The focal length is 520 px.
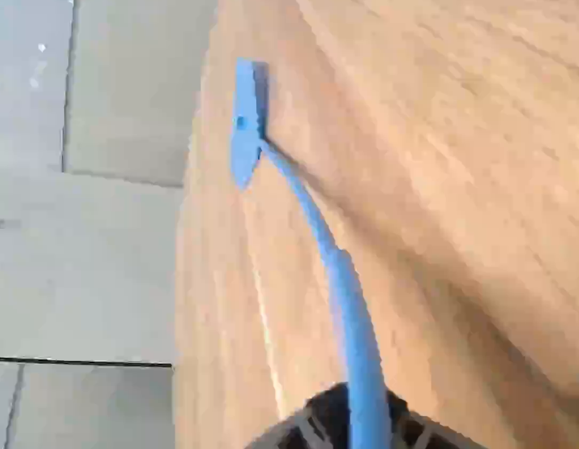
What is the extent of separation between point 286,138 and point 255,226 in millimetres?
83

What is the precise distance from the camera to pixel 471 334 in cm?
13.5

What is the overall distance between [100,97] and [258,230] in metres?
2.675

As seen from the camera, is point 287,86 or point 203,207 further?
point 203,207

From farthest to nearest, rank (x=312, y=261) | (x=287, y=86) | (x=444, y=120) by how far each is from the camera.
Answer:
(x=287, y=86) > (x=312, y=261) > (x=444, y=120)

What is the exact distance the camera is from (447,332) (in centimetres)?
14.5

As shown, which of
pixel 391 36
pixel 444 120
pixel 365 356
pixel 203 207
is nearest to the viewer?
pixel 365 356

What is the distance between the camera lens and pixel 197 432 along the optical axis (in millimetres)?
574

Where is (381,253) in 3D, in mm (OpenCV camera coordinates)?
(34, 10, 194)

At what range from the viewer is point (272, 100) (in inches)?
15.83

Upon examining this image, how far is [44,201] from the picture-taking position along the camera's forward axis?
2617 mm

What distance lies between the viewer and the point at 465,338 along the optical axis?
0.448 feet

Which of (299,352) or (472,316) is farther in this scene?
(299,352)

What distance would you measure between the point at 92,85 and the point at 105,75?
90 millimetres

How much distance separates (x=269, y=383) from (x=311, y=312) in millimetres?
85

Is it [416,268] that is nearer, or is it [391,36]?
[416,268]

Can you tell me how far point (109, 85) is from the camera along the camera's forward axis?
2.779 metres

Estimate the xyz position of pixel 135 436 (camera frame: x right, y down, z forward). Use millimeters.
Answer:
(-639, 847, 2083)

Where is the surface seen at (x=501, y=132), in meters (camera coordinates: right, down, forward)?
(0.056, -0.026, 0.134)

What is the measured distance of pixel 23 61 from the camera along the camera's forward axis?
103.26 inches

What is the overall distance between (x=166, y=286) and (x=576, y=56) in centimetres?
240.2

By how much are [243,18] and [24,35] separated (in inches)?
94.89

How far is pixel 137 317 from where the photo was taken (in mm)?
2224
